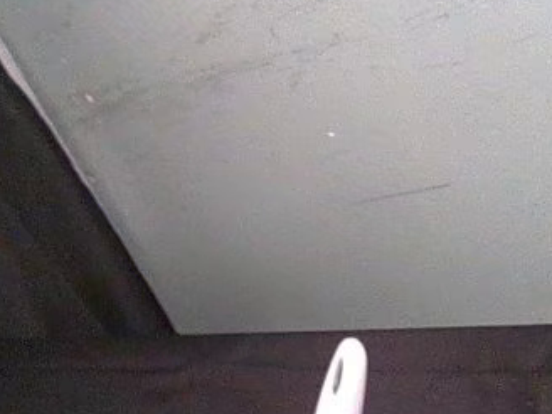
Q: the depth at the spot at pixel [157, 238]? Answer in centimetres.
A: 102.7
Q: distance camera the spot at pixel [313, 115]
Answer in centimetres.
A: 76.7
Q: Range to the spot at pixel [327, 157]? Answer in centimetres.
A: 79.5
